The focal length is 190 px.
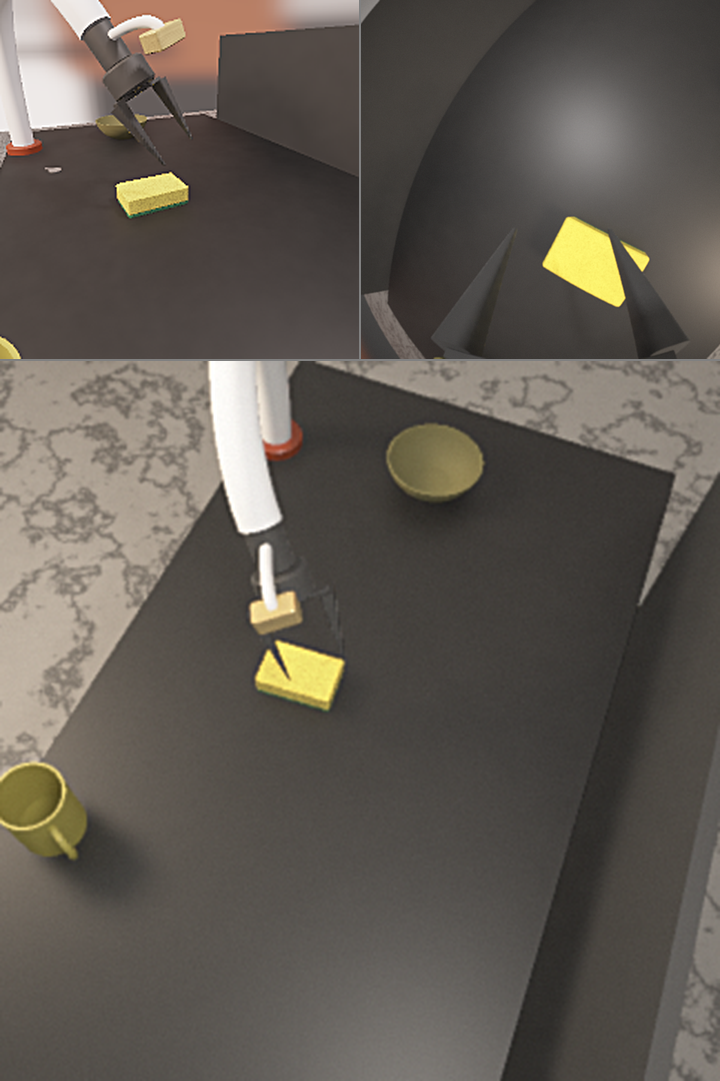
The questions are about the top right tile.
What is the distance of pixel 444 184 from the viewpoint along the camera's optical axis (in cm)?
36.9

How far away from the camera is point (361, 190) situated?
1.149 feet

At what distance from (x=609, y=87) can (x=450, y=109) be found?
0.36 metres

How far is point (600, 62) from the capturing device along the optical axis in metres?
0.28

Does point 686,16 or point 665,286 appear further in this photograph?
point 686,16

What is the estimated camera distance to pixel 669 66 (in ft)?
0.75

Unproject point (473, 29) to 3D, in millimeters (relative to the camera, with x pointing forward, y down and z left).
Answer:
(387, -401, 191)

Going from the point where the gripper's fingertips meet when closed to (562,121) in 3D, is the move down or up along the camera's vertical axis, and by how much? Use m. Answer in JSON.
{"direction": "up", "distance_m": 0.133}

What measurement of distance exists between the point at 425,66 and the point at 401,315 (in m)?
0.75

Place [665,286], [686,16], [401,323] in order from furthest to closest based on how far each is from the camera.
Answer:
[401,323] > [686,16] > [665,286]

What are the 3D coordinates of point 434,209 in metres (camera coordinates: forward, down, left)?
(0.372, 0.065, 0.231)

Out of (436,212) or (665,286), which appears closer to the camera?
(665,286)

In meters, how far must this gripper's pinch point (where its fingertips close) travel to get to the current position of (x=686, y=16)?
0.51

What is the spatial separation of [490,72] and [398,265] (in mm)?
581

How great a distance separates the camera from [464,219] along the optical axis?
1.090 ft

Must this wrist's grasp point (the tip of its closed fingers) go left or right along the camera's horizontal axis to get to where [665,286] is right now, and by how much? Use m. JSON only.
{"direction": "right", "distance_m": 0.147}

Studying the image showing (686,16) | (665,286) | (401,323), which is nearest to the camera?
(665,286)

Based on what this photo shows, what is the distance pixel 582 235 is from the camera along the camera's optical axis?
0.705 feet

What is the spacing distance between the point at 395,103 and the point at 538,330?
1.814 feet

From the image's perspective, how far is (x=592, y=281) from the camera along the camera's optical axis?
200mm

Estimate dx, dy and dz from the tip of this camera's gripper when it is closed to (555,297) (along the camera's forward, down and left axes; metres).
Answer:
(0.089, 0.131, -0.001)

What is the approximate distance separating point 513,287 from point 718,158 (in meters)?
0.37

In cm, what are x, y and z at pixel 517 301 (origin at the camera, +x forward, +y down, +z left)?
(26.8, 19.8, 4.1)

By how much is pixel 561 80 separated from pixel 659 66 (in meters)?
0.17

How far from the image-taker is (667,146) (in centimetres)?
22.0

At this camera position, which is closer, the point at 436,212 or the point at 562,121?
the point at 562,121

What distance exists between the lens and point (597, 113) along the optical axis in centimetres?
26.7
